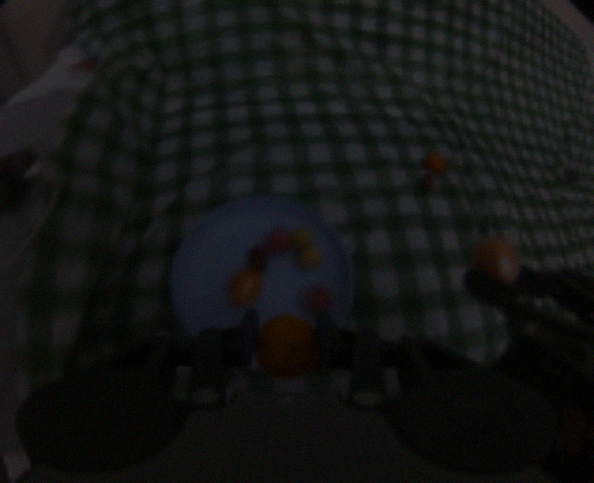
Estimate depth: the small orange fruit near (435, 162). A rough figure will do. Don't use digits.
forty centimetres
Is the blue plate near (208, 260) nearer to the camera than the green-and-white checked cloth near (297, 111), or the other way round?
the blue plate
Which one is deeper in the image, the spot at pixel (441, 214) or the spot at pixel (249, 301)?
the spot at pixel (441, 214)
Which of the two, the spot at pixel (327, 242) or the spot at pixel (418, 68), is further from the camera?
the spot at pixel (418, 68)
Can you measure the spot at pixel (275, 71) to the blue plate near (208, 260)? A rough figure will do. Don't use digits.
thirty-nine centimetres
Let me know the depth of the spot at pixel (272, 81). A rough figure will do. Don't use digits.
forty-seven centimetres
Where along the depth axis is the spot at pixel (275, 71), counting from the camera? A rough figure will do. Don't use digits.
forty-six centimetres
